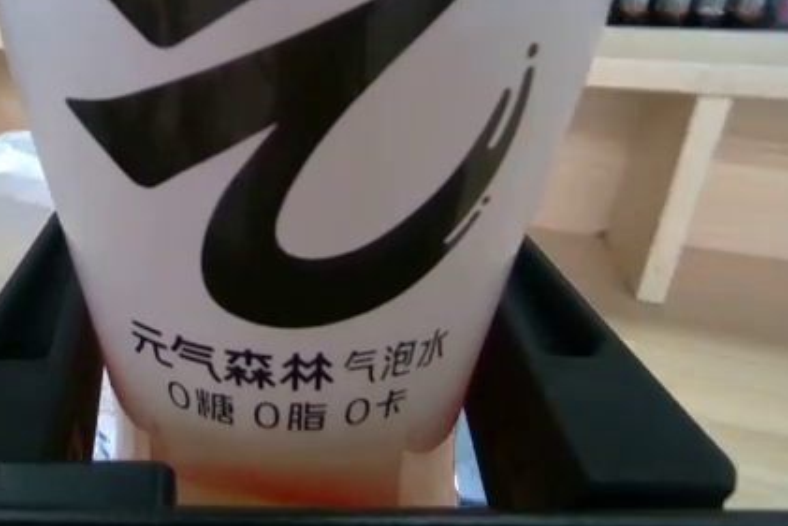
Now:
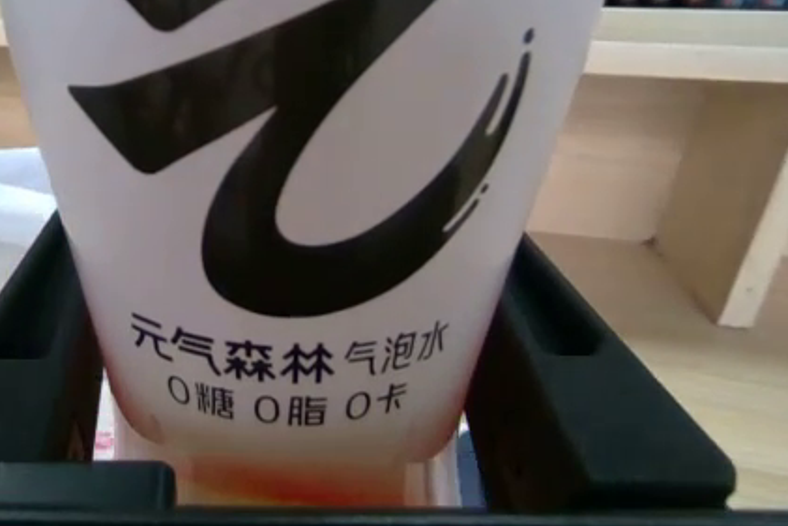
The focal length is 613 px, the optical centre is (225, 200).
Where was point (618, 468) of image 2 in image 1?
on the gripper
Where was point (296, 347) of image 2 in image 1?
moved
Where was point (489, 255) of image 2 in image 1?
on the gripper
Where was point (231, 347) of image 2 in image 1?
moved
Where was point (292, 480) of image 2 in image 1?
on the gripper
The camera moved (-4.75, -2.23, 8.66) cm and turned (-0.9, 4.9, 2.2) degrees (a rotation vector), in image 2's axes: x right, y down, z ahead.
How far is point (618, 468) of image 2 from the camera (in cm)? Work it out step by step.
In image 1: it moves with the camera, so can't triangulate
Depth by eye ≈ 6.3 cm
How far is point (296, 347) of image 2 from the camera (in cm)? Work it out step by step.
In image 1: it moved, so can't triangulate
Depth by eye ≈ 7.0 cm
